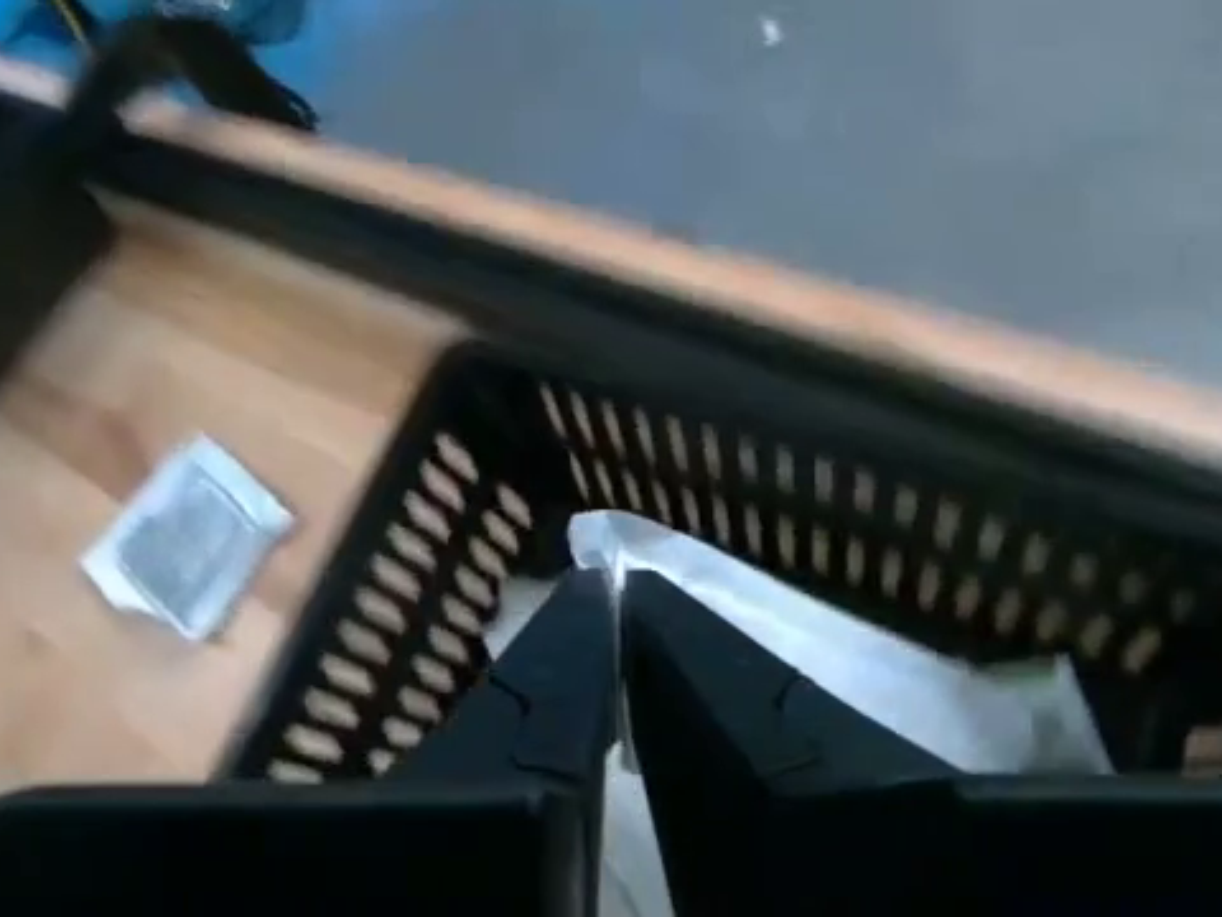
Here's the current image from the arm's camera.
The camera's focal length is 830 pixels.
Prompt: Gust hitting the white packet at 169,564 on its outward-facing side: would it move right or left in the photo?
Response: right

Prompt: The white packet at 169,564 lands on which side, right or left, if the image is flipped top-to-bottom?
Response: left

